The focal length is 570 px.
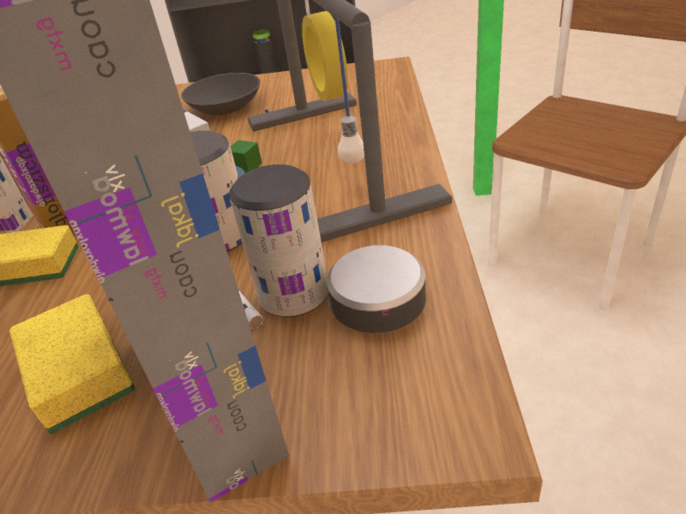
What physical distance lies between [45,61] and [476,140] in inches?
82.43

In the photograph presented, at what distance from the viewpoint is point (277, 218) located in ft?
1.438

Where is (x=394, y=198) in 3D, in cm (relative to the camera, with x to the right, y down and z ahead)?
(5.5, -6.4, 61.8)

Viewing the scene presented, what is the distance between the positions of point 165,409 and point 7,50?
196mm

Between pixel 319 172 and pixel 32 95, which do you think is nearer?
pixel 32 95

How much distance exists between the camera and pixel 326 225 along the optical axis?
59.2 cm

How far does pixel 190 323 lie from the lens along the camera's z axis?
296 millimetres

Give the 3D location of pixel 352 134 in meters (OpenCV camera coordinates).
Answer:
(0.010, -0.132, 0.610)

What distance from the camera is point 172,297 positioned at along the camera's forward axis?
11.10 inches

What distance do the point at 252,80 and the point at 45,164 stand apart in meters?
0.735

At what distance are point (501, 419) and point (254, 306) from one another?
0.786 ft

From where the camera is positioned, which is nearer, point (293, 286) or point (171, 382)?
point (171, 382)

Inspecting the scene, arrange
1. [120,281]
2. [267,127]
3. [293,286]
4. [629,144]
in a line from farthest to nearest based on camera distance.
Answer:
[629,144] > [267,127] > [293,286] > [120,281]

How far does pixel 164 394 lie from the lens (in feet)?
1.016

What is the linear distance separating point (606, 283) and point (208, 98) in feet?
4.238

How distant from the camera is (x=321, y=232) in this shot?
22.99 inches

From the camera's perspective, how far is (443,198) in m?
0.610

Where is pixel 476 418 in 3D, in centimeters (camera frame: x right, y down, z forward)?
(9.5, 11.5, 40.4)

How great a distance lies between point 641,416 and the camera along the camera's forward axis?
1438 mm

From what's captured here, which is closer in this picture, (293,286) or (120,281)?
(120,281)

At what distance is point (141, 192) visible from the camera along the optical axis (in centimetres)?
24.7

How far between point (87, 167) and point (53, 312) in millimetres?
315

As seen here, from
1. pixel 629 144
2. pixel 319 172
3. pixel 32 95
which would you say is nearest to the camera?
pixel 32 95
